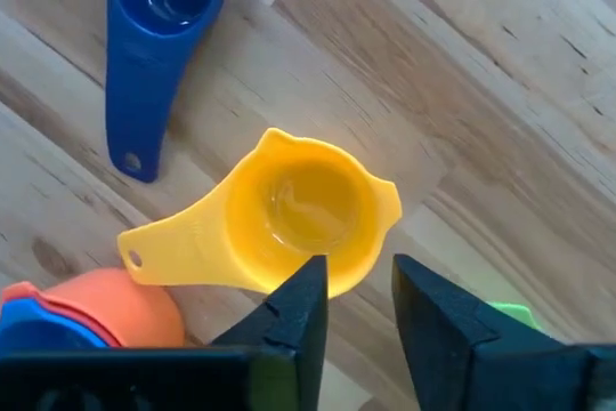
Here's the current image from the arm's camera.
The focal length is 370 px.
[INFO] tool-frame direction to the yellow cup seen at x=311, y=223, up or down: down
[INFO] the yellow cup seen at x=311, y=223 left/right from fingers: 0.8 in to the left
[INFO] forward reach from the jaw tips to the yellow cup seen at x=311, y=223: 3.4 in
